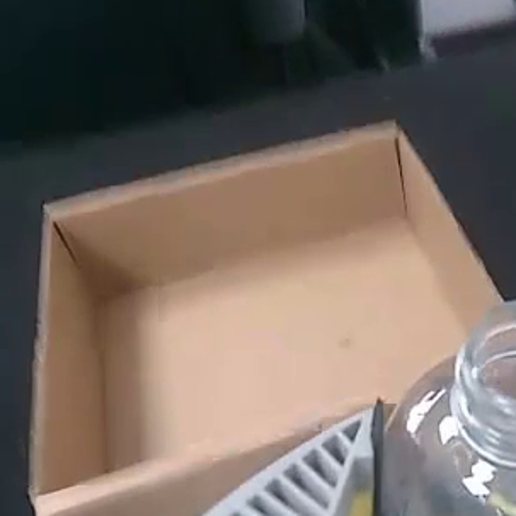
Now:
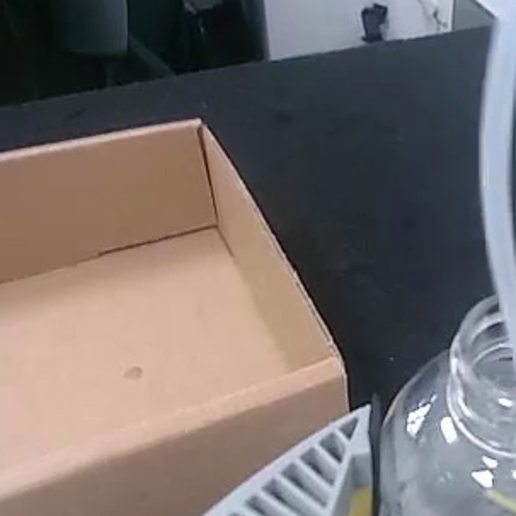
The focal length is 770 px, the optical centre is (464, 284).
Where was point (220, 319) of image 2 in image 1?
[411, 298]
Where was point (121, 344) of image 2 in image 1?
[335, 318]
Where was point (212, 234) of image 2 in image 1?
[401, 224]
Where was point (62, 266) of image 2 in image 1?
[285, 252]
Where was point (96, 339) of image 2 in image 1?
[315, 314]
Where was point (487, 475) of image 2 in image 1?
moved
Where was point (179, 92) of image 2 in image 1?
[365, 92]
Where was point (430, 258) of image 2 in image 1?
out of view
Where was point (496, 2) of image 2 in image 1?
out of view
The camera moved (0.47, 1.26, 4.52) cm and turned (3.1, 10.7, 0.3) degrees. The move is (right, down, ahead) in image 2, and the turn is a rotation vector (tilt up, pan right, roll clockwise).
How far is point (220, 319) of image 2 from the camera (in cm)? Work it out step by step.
Match in image 1: (411, 298)
Lens distortion: small
Without the rotation = (411, 298) rotated by (-3.1, -10.7, -0.3) degrees = (263, 342)
Disparity in x = 263 - 220 = 43 px
Pixels from centre = 263 - 464 = -201 px
Depth = (focal length · move right - pixels from centre · move ahead) / disparity = (770 · 0.47 - (-201) · 4.52) / 43 = (361.9 - (-908.52)) / 43 = 1270.42 / 43 = 29.5 cm
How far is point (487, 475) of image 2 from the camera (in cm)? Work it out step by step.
Match in image 1: it moved, so can't triangulate
Depth ≈ 11.2 cm
